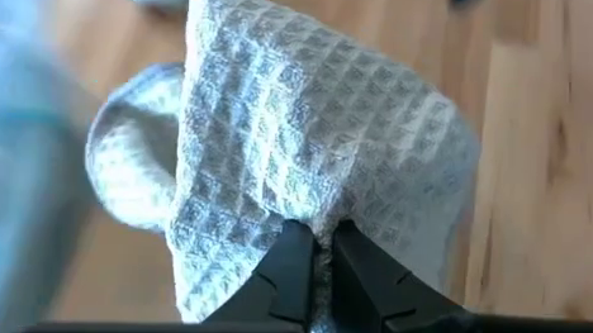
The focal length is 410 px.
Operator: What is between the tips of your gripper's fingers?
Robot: a grey cloth
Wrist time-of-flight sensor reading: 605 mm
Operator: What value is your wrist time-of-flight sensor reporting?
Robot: 605 mm
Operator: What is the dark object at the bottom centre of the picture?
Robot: your gripper's fingers
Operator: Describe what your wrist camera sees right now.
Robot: A light grey cloth with a waffle-like texture is pinched between two dark gripper fingers and fills the middle of the view. Behind it is a blurry wooden surface with light brown planks. A blurry bluish-grey shape runs along the left side.
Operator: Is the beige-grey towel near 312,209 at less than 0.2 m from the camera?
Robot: yes
